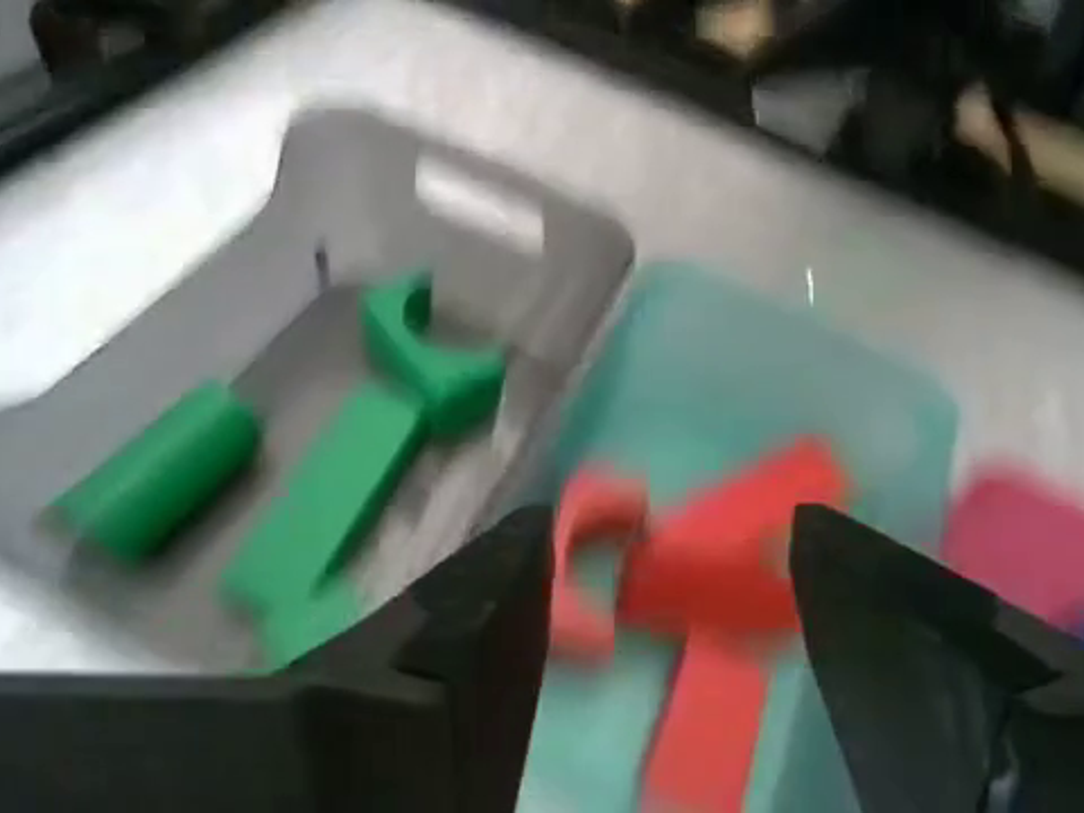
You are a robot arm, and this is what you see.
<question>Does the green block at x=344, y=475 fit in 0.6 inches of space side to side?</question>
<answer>No</answer>
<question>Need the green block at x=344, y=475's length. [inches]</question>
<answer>3.4</answer>
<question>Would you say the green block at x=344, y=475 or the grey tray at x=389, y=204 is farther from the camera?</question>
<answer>grey tray</answer>
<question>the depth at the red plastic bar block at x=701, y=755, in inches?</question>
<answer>8.8</answer>
